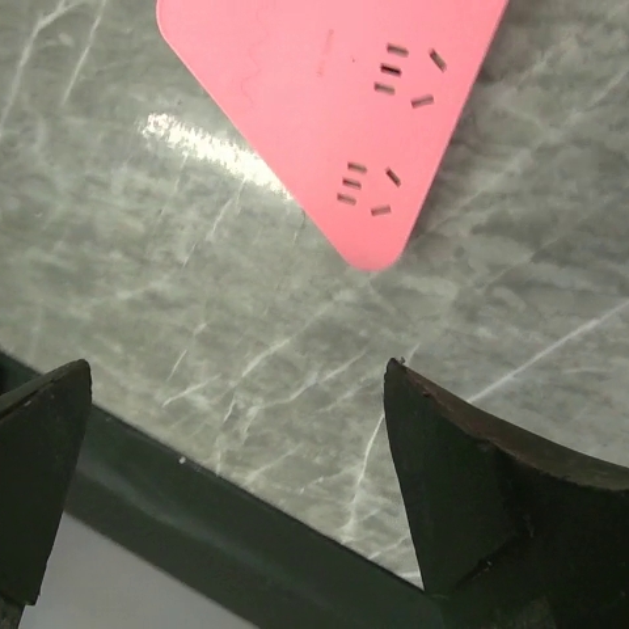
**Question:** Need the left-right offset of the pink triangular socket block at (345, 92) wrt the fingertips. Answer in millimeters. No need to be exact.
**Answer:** 38 mm to the right

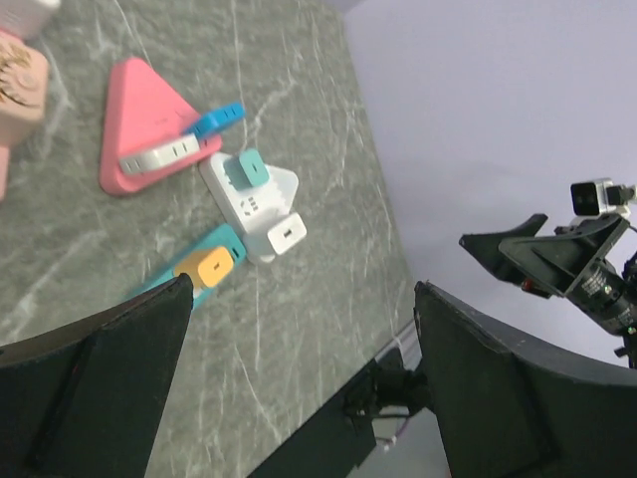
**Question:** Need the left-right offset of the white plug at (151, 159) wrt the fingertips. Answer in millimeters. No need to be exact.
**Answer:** 140 mm to the left

